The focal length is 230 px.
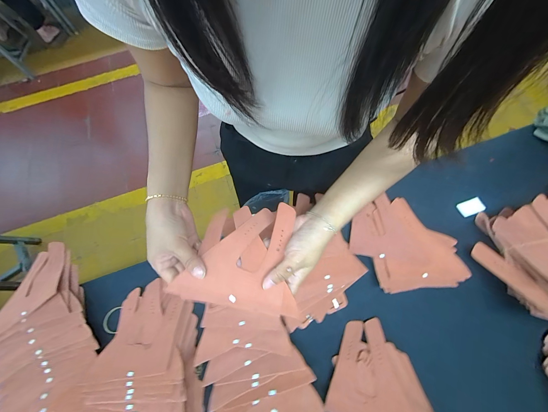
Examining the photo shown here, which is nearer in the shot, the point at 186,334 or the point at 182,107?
the point at 182,107

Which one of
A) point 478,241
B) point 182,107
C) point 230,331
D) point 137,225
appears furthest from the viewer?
point 137,225

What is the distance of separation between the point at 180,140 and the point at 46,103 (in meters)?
2.126

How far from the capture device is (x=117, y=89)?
1731 mm

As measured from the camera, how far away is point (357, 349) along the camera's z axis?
420 millimetres

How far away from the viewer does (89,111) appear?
5.409ft

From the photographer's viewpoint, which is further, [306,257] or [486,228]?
[486,228]

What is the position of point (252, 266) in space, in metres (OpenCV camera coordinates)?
(-0.030, 0.083, 0.322)

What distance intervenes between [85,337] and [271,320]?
1.130 feet

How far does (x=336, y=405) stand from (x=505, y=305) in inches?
14.86

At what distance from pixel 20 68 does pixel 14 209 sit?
3.594 ft

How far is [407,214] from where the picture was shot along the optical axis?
50.9cm

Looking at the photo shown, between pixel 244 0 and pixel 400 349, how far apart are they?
21.46 inches

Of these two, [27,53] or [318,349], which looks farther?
[27,53]

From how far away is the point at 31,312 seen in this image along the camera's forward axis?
431 mm

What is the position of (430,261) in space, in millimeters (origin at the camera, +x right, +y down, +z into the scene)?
(314, 111, 467)

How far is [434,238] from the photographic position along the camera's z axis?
0.486m

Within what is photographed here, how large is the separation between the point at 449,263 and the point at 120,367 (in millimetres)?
638

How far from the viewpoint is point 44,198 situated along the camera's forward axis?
55.63 inches

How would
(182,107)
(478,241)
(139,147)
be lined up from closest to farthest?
(182,107) → (478,241) → (139,147)

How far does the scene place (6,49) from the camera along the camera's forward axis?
1.640 m

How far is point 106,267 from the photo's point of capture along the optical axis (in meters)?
1.253

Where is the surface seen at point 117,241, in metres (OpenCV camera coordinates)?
(-0.886, 0.198, 1.316)
